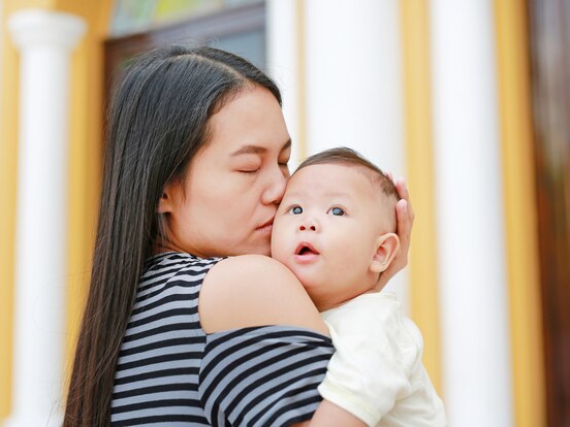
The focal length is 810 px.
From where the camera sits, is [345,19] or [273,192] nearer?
[273,192]

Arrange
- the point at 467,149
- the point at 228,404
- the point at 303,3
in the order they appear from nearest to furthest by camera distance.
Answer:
the point at 228,404 < the point at 467,149 < the point at 303,3

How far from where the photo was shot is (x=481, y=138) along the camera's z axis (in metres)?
3.02

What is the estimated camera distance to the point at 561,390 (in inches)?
125

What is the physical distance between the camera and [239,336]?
1047 mm

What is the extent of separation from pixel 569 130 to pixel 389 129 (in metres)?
0.74

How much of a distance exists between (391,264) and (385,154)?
1787 millimetres

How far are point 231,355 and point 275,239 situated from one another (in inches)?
10.2

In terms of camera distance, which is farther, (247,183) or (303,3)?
(303,3)

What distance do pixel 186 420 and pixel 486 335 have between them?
6.78ft

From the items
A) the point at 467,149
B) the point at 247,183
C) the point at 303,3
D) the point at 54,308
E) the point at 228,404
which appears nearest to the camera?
the point at 228,404

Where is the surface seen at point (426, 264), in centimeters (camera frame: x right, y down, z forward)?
(57, 21, 325)

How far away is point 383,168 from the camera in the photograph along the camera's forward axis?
310 cm

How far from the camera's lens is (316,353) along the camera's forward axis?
3.41ft

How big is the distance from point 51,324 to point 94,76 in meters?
1.51

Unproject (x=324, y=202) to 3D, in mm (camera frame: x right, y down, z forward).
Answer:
(62, -17, 1258)

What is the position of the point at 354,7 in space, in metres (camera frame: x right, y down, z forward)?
(0.27, -0.79, 3.10)

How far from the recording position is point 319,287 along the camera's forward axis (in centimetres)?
120

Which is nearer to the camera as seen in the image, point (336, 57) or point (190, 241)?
point (190, 241)

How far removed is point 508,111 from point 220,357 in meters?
2.49

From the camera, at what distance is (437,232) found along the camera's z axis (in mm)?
3206

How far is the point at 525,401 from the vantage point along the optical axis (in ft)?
10.4

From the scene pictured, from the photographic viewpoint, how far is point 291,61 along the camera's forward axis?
11.7 ft
